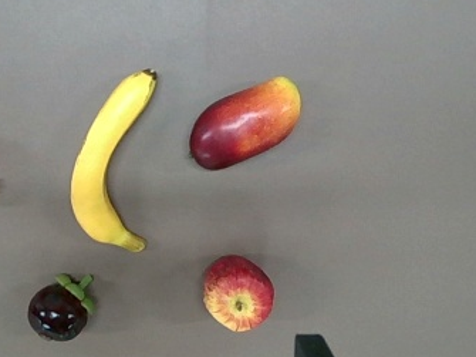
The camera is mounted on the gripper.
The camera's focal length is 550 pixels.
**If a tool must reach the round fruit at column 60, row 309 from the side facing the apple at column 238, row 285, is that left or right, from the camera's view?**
right

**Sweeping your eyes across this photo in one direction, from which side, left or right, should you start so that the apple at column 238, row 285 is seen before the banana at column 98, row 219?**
right

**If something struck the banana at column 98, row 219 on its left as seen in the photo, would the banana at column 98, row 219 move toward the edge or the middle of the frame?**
the middle

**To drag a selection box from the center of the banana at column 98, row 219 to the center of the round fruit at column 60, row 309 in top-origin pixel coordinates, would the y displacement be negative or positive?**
positive

